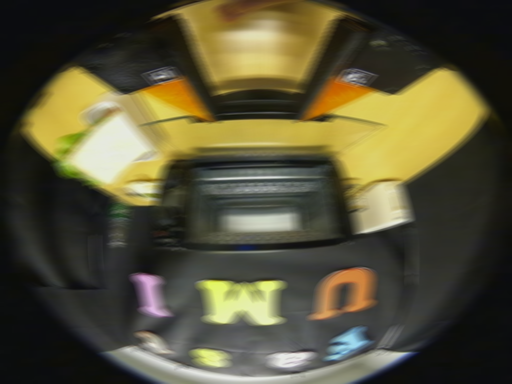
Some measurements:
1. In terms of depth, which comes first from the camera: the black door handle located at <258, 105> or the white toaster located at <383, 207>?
the black door handle
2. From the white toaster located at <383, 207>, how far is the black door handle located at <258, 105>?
roughly 18.9 inches
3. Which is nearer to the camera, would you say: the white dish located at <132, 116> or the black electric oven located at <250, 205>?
the white dish
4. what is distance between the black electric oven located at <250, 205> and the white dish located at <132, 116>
roughly 14.5 inches
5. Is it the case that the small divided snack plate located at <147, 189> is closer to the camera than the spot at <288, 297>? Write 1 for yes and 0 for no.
1
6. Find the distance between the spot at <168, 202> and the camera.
roughly 9.6 inches
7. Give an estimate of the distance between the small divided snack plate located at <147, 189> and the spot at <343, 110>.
roughly 19.3 inches
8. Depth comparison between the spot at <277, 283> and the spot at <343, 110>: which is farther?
the spot at <277, 283>
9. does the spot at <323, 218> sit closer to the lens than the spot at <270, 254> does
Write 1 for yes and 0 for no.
1
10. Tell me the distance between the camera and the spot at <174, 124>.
roughly 8.2 inches
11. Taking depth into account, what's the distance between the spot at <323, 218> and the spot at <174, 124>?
roughly 12.3 inches
